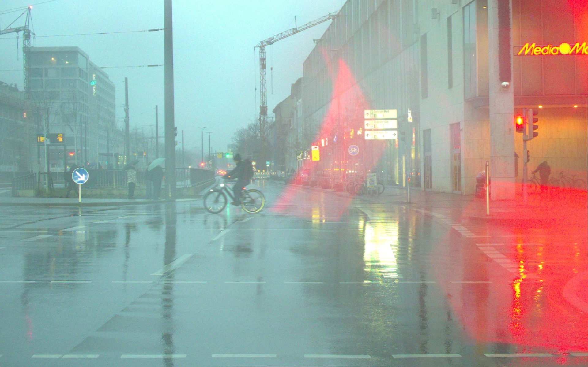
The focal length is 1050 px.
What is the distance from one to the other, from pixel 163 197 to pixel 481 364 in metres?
37.3

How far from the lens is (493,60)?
1905 inches

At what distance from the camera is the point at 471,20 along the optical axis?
50923 mm

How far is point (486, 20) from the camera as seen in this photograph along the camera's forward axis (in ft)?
159

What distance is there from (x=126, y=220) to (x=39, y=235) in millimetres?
3272

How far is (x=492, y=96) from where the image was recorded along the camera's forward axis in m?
48.5

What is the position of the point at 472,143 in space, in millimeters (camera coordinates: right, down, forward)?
(8813, -1739, 51242)

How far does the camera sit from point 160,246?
39.7 meters

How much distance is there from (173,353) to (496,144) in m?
44.1

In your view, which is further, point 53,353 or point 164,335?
point 164,335

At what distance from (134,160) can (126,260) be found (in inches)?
148

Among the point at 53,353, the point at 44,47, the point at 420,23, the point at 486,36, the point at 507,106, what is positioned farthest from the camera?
the point at 420,23

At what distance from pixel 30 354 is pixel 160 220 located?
31612mm

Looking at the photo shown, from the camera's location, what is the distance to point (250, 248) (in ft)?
102

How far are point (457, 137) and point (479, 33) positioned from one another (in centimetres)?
683

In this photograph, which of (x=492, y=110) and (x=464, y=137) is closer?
(x=492, y=110)

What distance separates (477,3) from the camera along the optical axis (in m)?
49.5

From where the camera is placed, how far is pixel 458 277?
5390 centimetres

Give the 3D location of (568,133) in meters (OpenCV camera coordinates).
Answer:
(13.45, -2.24, 51.00)

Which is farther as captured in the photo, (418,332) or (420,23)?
(420,23)

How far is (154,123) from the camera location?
39.7 meters

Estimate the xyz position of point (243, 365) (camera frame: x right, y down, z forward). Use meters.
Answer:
(-0.36, 1.38, 7.86)

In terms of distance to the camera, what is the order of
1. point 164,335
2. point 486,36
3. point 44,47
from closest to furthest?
1. point 164,335
2. point 44,47
3. point 486,36
